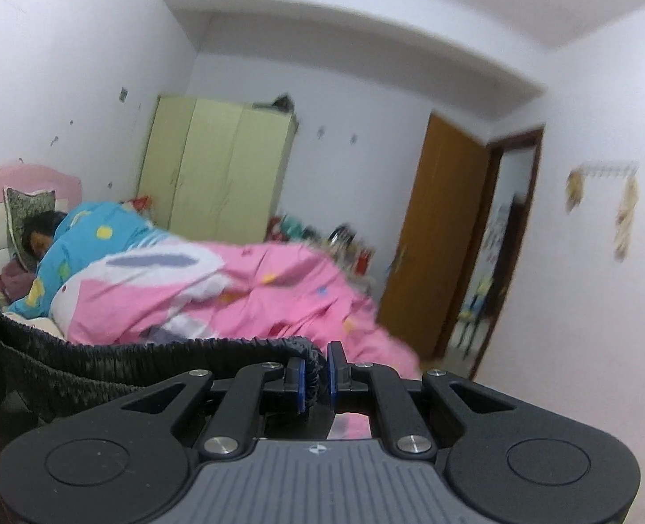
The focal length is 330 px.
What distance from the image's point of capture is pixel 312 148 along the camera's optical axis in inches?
99.47

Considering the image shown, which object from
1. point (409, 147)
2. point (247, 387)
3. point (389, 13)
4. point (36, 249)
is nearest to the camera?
point (247, 387)

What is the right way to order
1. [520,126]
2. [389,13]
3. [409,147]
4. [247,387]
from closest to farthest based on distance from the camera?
[247,387] → [389,13] → [520,126] → [409,147]

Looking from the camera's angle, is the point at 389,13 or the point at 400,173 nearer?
the point at 389,13

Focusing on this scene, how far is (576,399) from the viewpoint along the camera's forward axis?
1080 mm

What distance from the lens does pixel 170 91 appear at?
2.127 m

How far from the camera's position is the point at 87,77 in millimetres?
1209

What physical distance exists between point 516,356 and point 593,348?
632mm

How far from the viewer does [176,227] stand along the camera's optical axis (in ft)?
7.375

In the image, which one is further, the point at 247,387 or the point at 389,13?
the point at 389,13

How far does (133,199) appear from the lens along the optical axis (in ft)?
6.845

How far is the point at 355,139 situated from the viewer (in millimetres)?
2513

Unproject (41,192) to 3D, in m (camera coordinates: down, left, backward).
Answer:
(-0.325, 1.265, -1.064)

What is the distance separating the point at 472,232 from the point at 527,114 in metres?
1.134

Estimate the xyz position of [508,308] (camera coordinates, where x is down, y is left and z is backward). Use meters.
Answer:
(0.300, -1.214, -1.898)

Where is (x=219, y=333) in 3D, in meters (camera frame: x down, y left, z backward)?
(0.200, 0.290, -0.882)

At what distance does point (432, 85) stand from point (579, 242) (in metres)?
1.788

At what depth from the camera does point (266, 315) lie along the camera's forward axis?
3.321ft

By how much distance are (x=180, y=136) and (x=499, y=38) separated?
7.574 ft

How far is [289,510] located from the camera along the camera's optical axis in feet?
0.129

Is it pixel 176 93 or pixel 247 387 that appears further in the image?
pixel 176 93

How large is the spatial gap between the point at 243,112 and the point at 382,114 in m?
1.111

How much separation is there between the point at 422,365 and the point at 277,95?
8.727 feet
